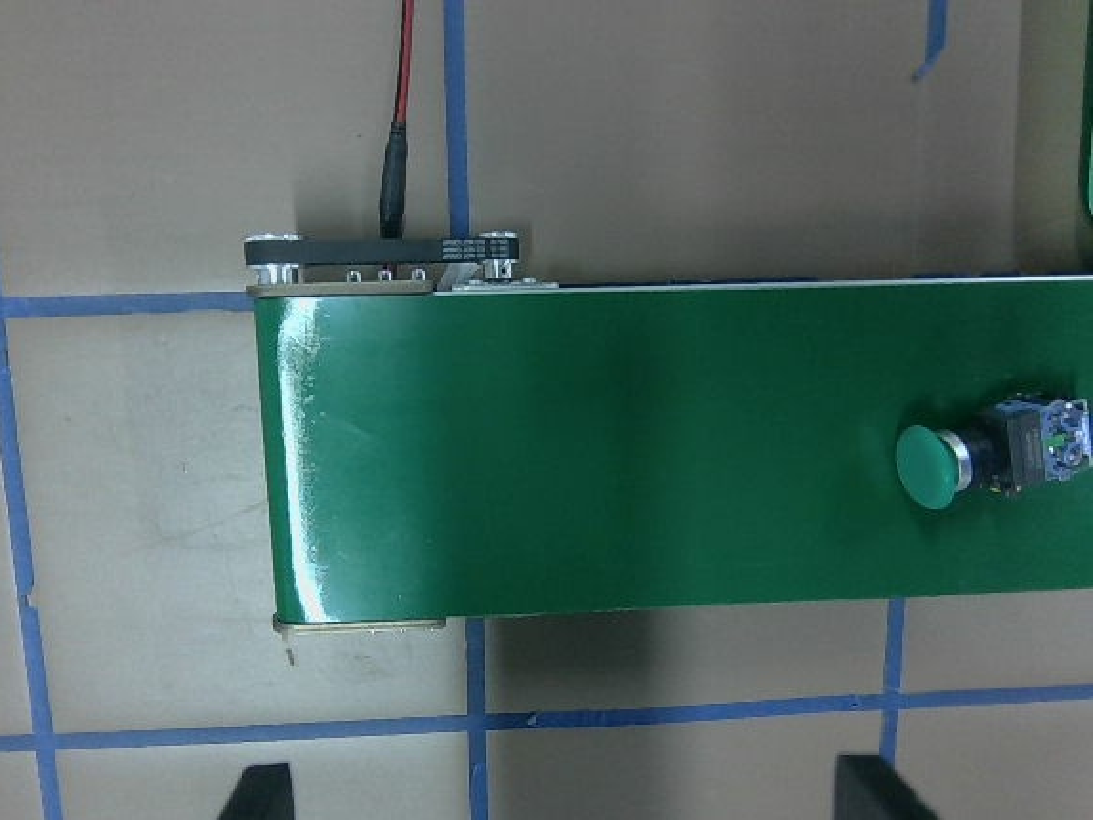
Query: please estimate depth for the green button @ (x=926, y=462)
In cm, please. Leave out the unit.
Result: 39.9
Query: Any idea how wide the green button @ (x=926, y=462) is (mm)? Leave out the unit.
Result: 37
